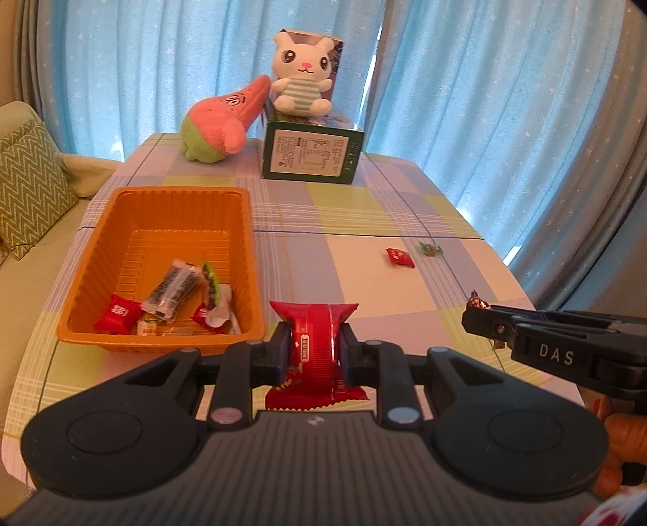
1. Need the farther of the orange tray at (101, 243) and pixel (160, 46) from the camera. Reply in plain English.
Comparing pixel (160, 46) and the orange tray at (101, 243), the more distant object is pixel (160, 46).
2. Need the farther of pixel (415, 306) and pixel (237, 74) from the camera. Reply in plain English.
Comparing pixel (237, 74) and pixel (415, 306), the more distant object is pixel (237, 74).
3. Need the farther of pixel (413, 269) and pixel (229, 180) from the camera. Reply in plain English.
Comparing pixel (229, 180) and pixel (413, 269), the more distant object is pixel (229, 180).
